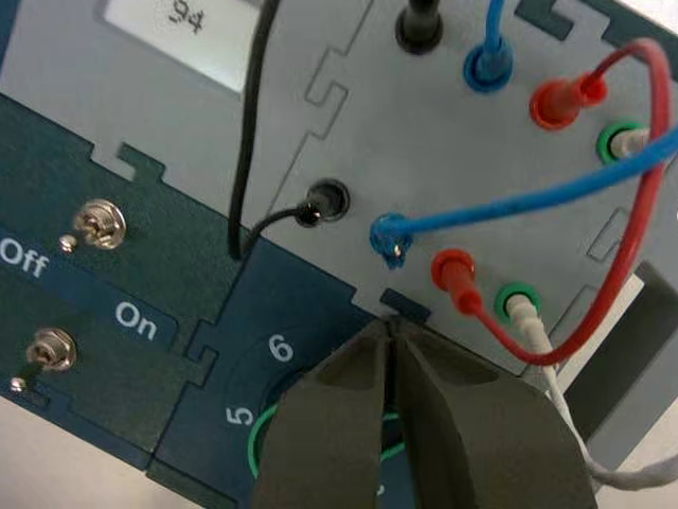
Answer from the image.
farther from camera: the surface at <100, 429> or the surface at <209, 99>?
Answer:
The surface at <100, 429>.
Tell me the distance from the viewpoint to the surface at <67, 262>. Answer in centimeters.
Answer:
16.2 centimeters.
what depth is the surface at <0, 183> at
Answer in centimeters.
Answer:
15.9 centimeters.
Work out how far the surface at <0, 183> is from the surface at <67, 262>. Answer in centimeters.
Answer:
3.4 centimeters.
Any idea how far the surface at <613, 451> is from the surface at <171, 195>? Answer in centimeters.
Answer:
17.2 centimeters.
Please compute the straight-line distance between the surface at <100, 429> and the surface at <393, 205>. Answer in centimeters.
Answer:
14.1 centimeters.
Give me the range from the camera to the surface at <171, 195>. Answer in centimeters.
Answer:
15.1 centimeters.
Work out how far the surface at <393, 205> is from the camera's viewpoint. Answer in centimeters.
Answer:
14.0 centimeters.
